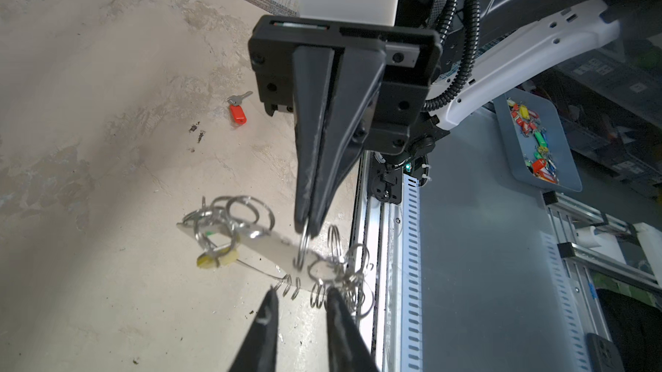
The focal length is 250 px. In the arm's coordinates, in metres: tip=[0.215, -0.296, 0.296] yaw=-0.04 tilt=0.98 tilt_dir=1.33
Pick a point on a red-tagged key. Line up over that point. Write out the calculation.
Red-tagged key: at (238, 108)
Spot straight below the gripper: (241, 299)
Offset right in the picture ≈ -0.035 m
Offset up in the picture ≈ 0.290 m
Picture right, in the arm's axes = (cos(yaw), sin(yaw)) = (cos(-0.04), sin(-0.04)) = (0.999, -0.040)
Picture up, in the arm's axes = (-sin(yaw), cos(yaw)) = (0.040, 0.999)
Move = offset right × picture right + offset up × picture up = -0.035 × (0.999, -0.040) + 0.290 × (0.040, 0.999) = (-0.023, 0.291) m
Target = tip + move = (0.215, -0.296) + (-0.023, 0.291) = (0.192, -0.005) m
Length of the move = √((-0.023)² + 0.291²) = 0.292 m
Lined up already (within 0.02 m)? 0.292 ≥ 0.02, so no
